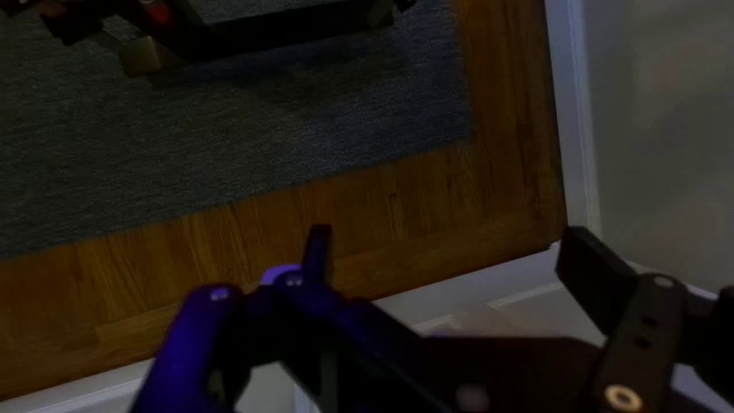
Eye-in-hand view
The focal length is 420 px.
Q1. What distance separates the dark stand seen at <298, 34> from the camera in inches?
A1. Somewhere near 41.3 inches.

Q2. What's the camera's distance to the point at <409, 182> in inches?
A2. The point at <409, 182> sits about 50.9 inches away.

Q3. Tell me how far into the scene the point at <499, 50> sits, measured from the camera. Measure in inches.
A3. The depth is 49.7 inches.

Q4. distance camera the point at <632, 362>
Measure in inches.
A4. It's roughly 3.1 inches from the lens.

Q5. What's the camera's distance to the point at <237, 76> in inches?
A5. Close to 43.9 inches.

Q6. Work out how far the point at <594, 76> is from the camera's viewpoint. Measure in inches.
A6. I'd estimate 47.3 inches.

